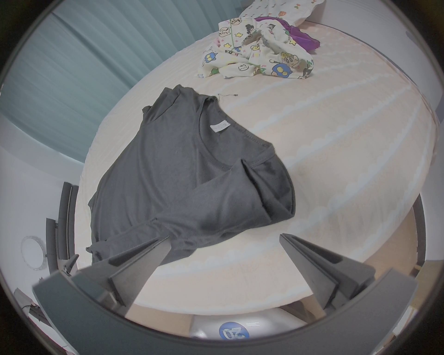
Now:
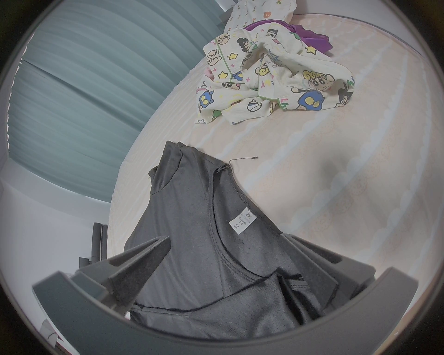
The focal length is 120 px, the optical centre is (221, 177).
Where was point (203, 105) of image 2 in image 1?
[207, 61]
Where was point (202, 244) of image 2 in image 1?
[183, 148]
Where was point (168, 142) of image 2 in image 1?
[166, 88]
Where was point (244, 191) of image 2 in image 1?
[224, 112]
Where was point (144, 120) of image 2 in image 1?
[138, 78]
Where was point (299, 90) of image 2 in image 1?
[274, 61]
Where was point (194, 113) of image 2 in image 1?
[196, 70]
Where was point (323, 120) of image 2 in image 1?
[287, 82]
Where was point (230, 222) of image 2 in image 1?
[211, 126]
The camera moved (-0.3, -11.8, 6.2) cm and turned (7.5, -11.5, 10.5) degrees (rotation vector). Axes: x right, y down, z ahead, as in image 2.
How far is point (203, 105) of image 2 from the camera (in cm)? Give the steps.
In image 1: (207, 61)
Lens distortion: too large to triangulate
Estimated depth ~ 21.9 cm
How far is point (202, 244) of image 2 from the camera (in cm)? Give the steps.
In image 1: (183, 148)
Lens distortion: too large to triangulate
Estimated depth ~ 16.9 cm
